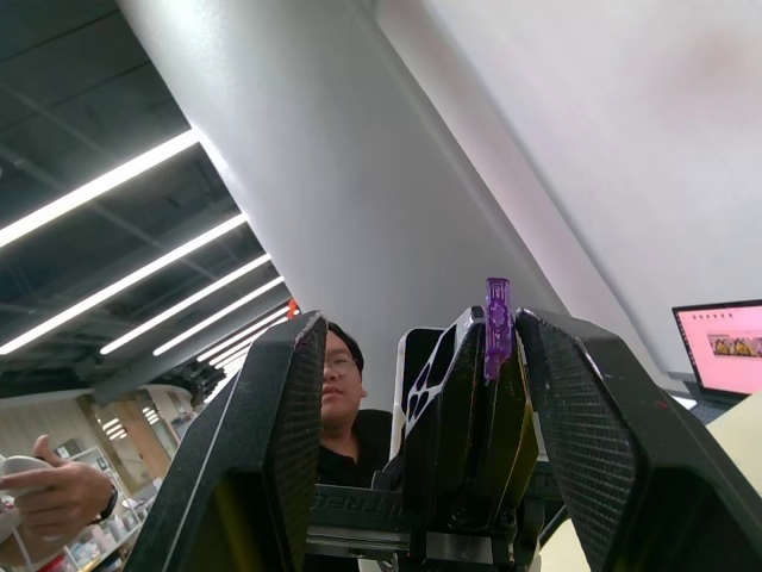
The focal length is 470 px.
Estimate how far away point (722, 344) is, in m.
1.00
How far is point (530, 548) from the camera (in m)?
0.12
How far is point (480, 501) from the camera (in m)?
0.11
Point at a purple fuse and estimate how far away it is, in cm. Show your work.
Pixel: (498, 294)
Endpoints: (498, 376), (500, 279)
Size in the image = √((500 - 498)² + (376 - 279)²) = 97 px
Physical size ≈ 2.0 cm
Distance = focal length · physical size / size in the image = 470 · 2.0 / 97 = 9.7 cm
